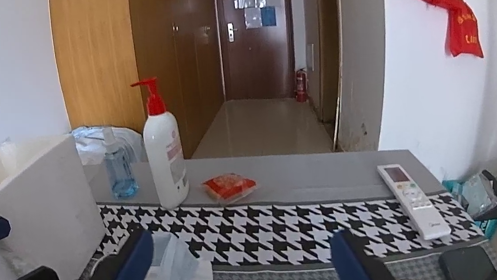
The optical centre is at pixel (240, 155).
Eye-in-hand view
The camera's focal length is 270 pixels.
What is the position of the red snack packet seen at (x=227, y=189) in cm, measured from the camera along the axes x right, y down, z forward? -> (-2.1, 4.5, 41.2)
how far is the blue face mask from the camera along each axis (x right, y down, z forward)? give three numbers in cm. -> (-6.3, 10.6, 25.3)
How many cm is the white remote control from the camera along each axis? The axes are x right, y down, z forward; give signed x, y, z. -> (25.3, 8.3, 29.5)
